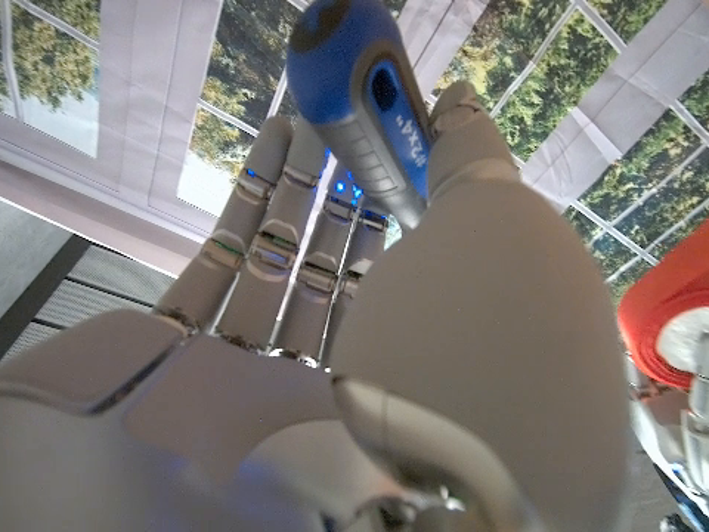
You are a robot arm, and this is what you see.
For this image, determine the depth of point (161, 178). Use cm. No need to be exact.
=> About 64 cm from the camera.
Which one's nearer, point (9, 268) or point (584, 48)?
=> The nearer one is point (584, 48).
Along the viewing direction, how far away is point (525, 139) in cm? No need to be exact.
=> Around 61 cm.
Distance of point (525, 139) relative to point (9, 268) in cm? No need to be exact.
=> Looks like 152 cm.
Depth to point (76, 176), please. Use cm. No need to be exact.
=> The camera is 64 cm from point (76, 176).
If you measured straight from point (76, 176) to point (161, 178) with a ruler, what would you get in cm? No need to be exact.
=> Straight line: 18 cm.
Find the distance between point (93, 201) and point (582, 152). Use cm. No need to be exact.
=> Straight line: 98 cm.
